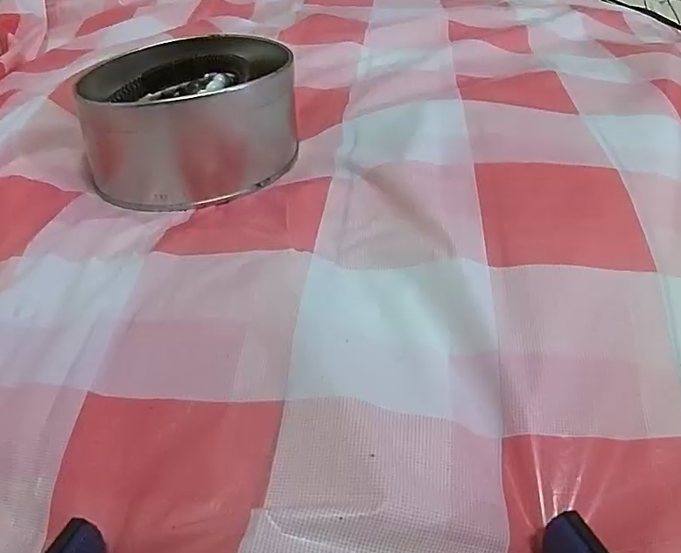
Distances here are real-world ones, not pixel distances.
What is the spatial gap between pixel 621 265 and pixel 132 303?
15.5cm

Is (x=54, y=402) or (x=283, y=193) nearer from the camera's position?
(x=54, y=402)

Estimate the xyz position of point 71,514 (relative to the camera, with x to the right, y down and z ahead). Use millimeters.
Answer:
(-65, 55, 108)

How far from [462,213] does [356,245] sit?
1.51 inches

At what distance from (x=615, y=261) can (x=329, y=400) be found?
0.337ft

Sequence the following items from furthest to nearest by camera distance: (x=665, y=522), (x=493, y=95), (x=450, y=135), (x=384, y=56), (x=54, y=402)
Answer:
(x=384, y=56), (x=493, y=95), (x=450, y=135), (x=54, y=402), (x=665, y=522)

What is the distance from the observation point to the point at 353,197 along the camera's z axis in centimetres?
19.4

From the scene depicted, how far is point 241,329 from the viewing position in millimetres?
148

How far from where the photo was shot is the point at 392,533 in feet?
0.333

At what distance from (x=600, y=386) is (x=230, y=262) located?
0.379 ft

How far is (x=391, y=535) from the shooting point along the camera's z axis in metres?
0.101

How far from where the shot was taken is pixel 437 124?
0.226m

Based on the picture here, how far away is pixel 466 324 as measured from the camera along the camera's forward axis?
145 millimetres

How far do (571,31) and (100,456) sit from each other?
40.8 centimetres

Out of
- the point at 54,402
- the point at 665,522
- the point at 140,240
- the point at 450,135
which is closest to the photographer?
the point at 665,522

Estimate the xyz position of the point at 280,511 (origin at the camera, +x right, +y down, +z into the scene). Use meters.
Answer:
(-0.013, 0.049, 0.106)

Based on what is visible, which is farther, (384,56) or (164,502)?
(384,56)

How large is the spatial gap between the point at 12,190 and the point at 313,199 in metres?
0.140

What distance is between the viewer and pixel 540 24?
1.188 feet

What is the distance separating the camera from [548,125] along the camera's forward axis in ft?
0.725

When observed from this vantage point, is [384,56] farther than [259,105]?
Yes

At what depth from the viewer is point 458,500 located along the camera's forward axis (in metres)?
0.108

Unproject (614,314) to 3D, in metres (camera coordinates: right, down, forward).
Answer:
(0.080, 0.008, 0.144)
